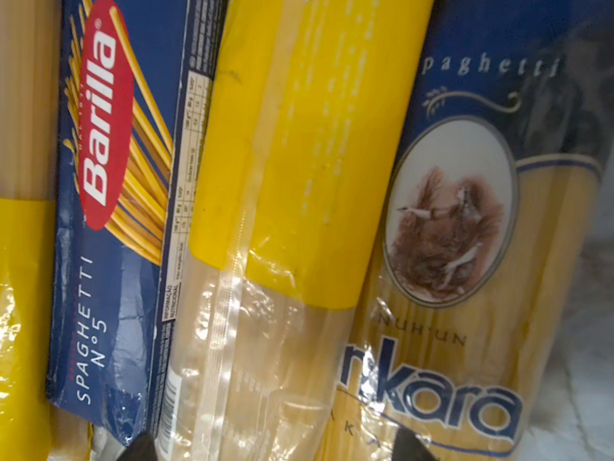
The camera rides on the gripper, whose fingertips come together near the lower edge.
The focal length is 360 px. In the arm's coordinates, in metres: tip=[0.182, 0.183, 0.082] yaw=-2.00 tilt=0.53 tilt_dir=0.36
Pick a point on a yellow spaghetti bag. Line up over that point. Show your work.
Yellow spaghetti bag: pixel (297, 148)
Going straight down, the gripper lands at: (315, 387)
Offset right in the picture: about -0.005 m
Offset up in the picture: about 0.077 m
Picture right, in the arm's axes = (cos(yaw), sin(yaw)) = (cos(-2.00), sin(-2.00)) = (-0.416, -0.909)
Picture up, in the arm's axes = (-sin(yaw), cos(yaw)) = (0.909, -0.416)
Move = offset right * picture right + offset up * picture up = -0.005 * (-0.416, -0.909) + 0.077 * (0.909, -0.416) = (0.072, -0.027) m
Target = tip + move = (0.182, 0.183) + (0.072, -0.027) = (0.254, 0.156) m
Length of the move = sqrt(0.072^2 + (-0.027)^2) = 0.077 m
Lined up to begin with (within 0.02 m)? 0.077 >= 0.02, so no
